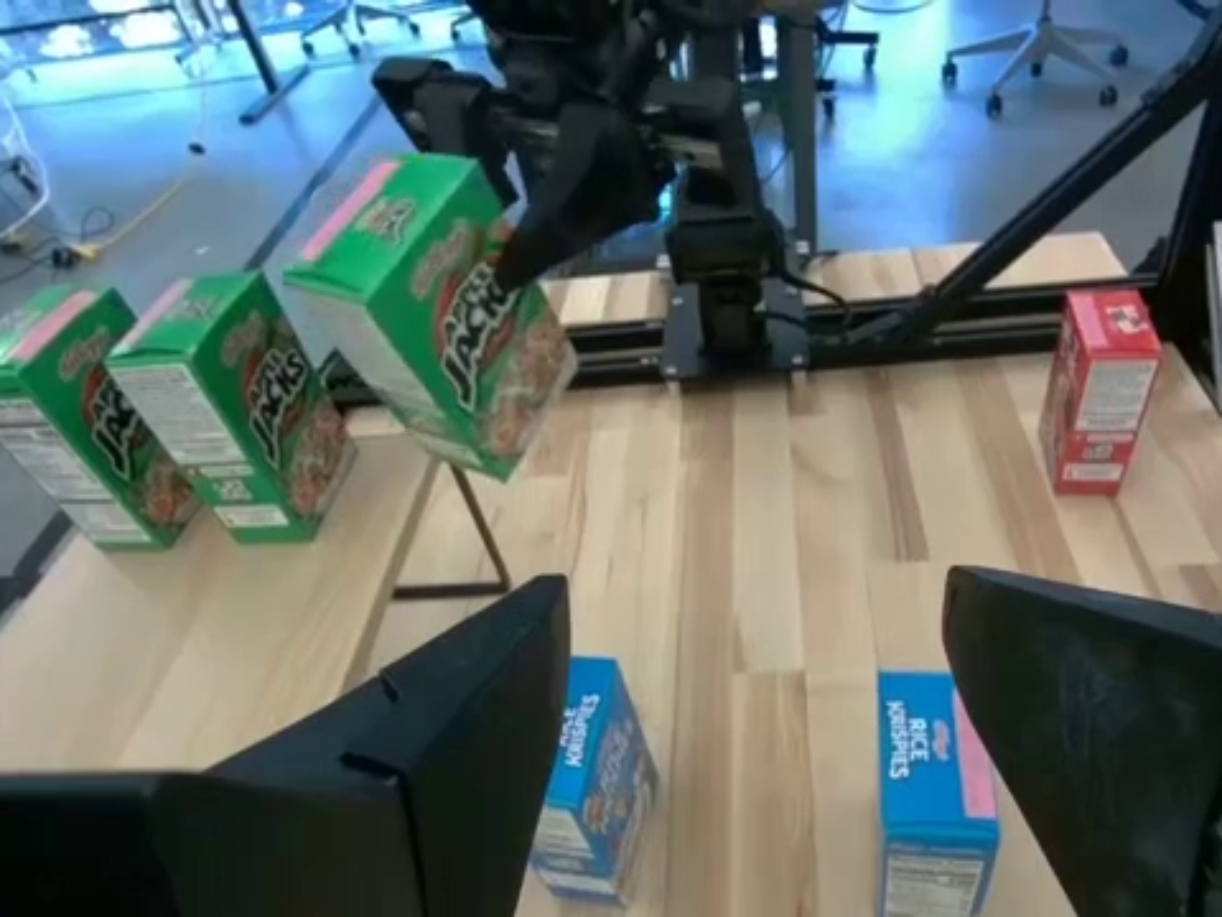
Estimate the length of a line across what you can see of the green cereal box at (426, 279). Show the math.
Actual size ≈ 11.3 cm
Endpoints: (354, 192), (541, 417)
Apparent size = √((541 - 354)² + (417 - 192)²) = 293 px
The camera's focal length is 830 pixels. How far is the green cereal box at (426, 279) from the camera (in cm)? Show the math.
Distance from the camera = focal length · actual size / apparent size = 830 · 11.3 / 293 = 32.0 cm
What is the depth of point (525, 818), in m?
0.086
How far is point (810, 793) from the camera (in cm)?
44.7
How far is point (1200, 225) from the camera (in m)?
0.608
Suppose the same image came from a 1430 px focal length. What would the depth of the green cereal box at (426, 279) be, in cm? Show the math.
Distance from the camera = focal length · actual size / apparent size = 1430 · 11.3 / 293 = 55.2 cm
